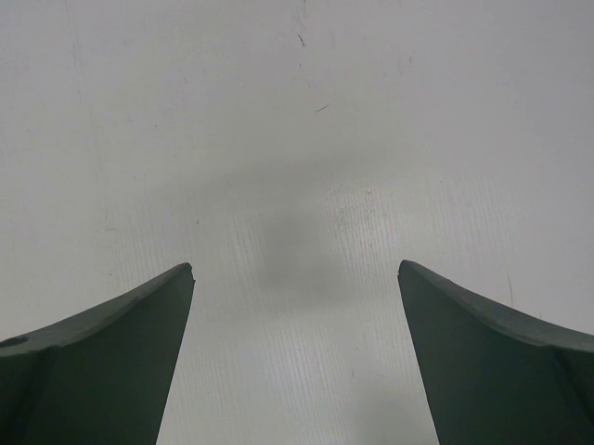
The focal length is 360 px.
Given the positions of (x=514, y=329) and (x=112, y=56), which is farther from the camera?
(x=112, y=56)

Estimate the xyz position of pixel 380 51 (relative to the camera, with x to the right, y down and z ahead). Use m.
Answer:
(0.079, -0.167, 0.342)

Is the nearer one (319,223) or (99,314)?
(99,314)

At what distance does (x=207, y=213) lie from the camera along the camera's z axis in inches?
13.56

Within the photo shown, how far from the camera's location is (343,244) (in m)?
0.34

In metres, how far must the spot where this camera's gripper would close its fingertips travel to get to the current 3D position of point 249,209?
0.20

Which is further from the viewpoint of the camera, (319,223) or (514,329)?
(319,223)

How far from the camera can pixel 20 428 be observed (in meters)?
0.06

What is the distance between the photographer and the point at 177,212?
0.34 m

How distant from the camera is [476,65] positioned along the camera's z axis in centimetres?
34.2

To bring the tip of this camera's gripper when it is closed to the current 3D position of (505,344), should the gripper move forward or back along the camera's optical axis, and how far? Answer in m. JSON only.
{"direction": "back", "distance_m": 0.075}

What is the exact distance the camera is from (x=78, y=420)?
0.07 meters

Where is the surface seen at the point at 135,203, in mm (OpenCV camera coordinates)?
(-155, -23, 344)

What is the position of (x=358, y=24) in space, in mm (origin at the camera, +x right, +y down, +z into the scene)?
(58, -193, 342)

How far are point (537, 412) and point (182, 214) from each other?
322 millimetres

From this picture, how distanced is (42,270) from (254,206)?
215 millimetres

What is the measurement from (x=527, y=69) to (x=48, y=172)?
469 millimetres

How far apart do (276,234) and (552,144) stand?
10.93 inches

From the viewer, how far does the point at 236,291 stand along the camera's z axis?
345mm

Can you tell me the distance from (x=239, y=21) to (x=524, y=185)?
1.029ft

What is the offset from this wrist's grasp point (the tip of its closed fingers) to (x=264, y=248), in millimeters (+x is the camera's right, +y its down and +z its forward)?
(-31, 3, 195)

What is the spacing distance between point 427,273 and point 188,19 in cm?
33.9

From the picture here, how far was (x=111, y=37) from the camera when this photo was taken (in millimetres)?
343

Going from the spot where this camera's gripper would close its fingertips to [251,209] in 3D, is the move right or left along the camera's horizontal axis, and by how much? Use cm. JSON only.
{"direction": "left", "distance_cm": 4.2}

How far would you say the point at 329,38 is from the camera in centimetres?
34.2
